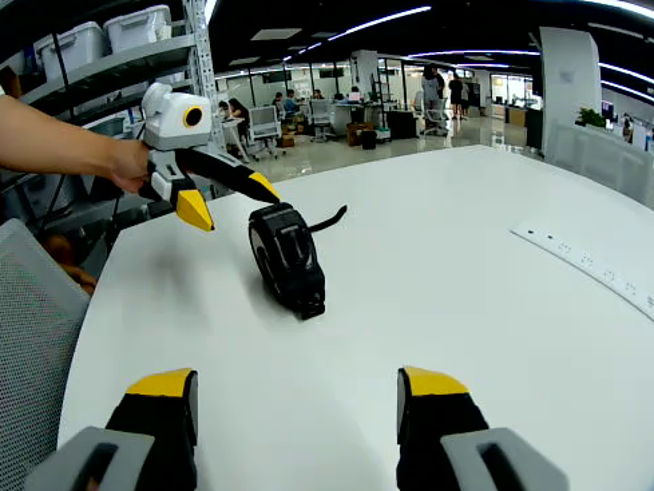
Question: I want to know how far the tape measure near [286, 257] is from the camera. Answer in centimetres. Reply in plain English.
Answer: The depth is 23.4 cm.

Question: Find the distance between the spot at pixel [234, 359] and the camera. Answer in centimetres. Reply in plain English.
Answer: 20.8 cm, roughly.

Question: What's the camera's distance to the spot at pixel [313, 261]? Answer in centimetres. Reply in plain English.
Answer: Around 24.8 cm.

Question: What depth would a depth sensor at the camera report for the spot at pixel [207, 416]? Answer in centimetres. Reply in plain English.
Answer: Looks like 15.9 cm.

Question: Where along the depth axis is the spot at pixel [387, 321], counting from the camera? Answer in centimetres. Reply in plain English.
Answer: About 23.5 cm.

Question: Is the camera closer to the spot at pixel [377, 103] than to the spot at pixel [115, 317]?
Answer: no

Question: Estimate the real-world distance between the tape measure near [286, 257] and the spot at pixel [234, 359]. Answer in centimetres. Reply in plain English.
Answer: Somewhere around 9.6 cm.

